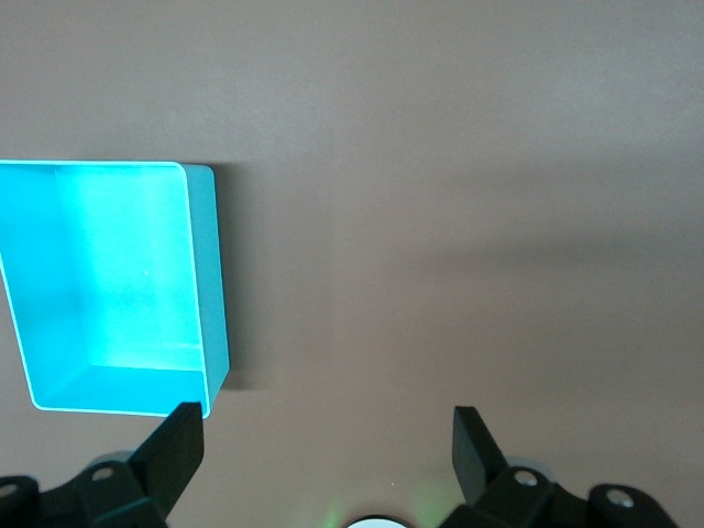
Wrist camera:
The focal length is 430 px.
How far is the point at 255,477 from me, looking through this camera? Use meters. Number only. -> 0.688
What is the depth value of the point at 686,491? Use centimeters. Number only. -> 64.2
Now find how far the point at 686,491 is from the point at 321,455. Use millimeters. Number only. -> 557
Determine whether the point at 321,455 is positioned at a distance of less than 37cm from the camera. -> No.
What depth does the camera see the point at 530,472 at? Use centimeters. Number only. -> 10.7
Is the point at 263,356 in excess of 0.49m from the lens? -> Yes.
